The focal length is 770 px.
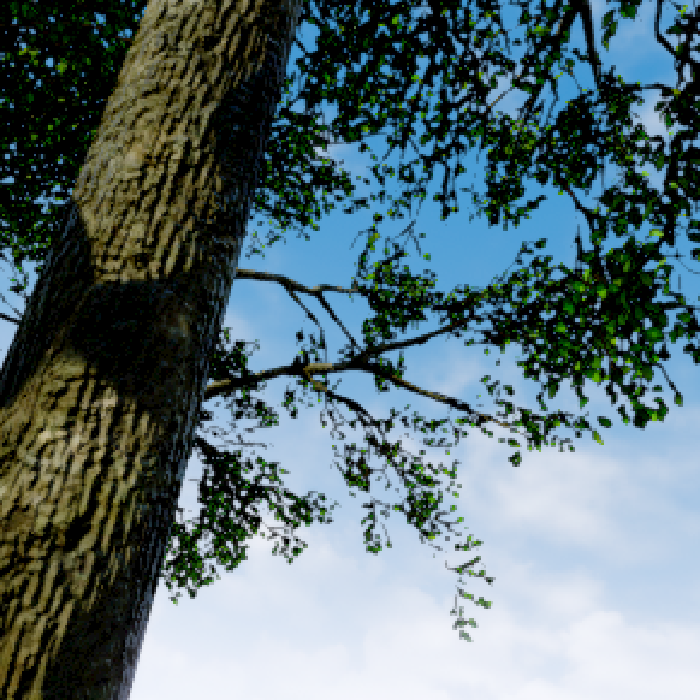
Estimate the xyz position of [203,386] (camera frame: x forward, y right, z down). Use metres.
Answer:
(3.44, -0.66, 0.18)

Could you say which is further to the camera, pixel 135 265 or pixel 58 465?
pixel 135 265

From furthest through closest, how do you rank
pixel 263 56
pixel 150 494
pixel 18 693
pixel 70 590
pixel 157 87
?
pixel 263 56, pixel 157 87, pixel 150 494, pixel 70 590, pixel 18 693

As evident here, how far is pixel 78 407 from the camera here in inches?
116

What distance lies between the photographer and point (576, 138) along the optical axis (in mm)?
22665

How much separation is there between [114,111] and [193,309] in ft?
3.44

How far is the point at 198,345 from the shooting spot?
340 centimetres

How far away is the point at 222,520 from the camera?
2819cm

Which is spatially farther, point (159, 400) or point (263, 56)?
point (263, 56)

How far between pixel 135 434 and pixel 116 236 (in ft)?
2.80

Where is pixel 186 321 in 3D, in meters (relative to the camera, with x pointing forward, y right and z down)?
(3.30, -0.70, -0.10)

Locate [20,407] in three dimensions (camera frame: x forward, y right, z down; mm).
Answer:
(2949, -1275, 236)

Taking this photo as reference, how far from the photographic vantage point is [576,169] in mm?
24536

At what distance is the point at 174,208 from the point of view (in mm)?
3470

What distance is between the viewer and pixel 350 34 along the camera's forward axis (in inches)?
524

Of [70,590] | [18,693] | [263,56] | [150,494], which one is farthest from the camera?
[263,56]

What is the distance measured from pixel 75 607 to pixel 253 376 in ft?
71.3

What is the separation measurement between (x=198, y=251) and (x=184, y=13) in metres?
1.26

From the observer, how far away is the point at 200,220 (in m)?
3.51

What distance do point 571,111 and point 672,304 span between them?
1514 centimetres

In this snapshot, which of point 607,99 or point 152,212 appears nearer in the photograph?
point 152,212

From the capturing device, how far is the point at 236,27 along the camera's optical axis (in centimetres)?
398

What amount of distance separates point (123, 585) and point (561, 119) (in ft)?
74.8
